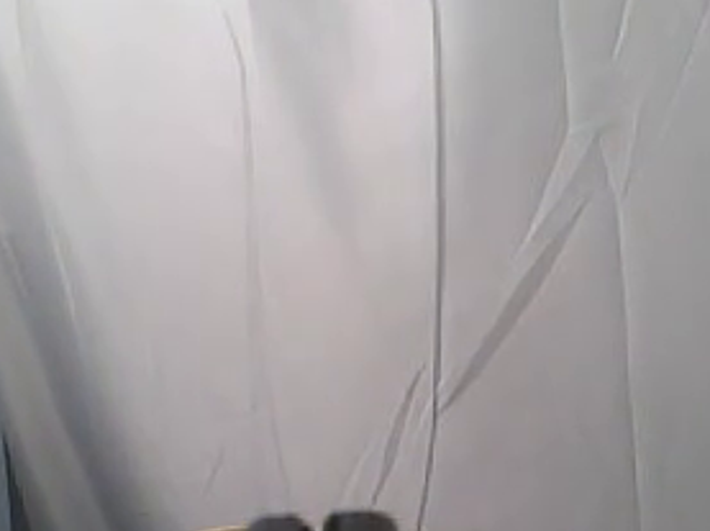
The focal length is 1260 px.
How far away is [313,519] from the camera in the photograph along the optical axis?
99.4cm

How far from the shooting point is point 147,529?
1110mm

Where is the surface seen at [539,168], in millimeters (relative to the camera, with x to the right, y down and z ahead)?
(124, -65, 850)

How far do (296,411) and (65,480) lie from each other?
31.3cm

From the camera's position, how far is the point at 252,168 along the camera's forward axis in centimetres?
95.5

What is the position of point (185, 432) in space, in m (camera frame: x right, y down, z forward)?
(-0.141, 0.139, 1.049)

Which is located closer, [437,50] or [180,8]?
[437,50]

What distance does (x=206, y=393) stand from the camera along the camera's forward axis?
1.028 metres

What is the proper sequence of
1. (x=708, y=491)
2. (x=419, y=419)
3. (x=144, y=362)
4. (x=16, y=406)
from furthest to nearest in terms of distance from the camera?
1. (x=16, y=406)
2. (x=144, y=362)
3. (x=419, y=419)
4. (x=708, y=491)

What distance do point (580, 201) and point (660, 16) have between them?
12.8 centimetres

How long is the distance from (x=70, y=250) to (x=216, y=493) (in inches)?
9.51

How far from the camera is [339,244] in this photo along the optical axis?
93.2cm

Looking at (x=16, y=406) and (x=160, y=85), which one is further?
(x=16, y=406)

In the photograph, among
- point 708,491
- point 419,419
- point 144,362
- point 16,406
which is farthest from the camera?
point 16,406

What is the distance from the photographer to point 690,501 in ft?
2.740

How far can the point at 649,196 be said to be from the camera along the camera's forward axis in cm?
81.8

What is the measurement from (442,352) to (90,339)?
0.339 m

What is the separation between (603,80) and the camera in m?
0.820

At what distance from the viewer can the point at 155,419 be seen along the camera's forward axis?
3.489 feet

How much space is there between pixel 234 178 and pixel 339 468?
0.238 meters

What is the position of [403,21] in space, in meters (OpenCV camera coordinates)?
(0.033, -0.168, 0.873)

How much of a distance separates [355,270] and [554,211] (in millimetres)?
161
